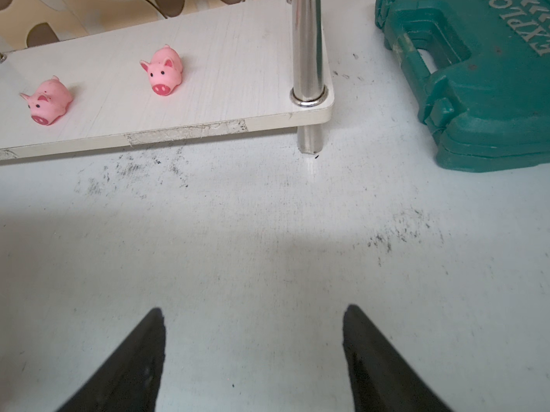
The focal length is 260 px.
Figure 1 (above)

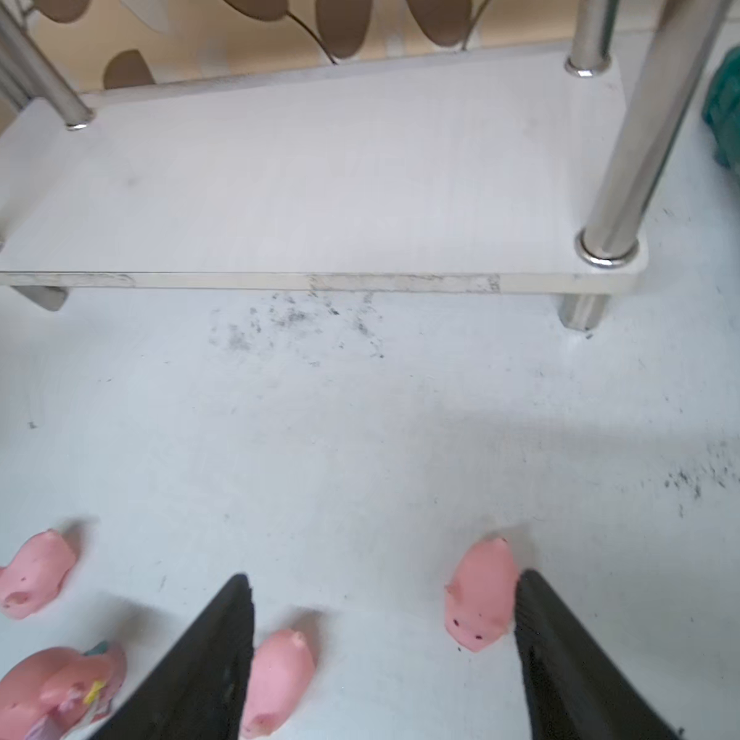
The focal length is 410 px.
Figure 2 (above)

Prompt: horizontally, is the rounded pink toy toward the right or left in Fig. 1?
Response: left

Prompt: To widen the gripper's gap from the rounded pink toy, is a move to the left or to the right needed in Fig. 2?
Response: left

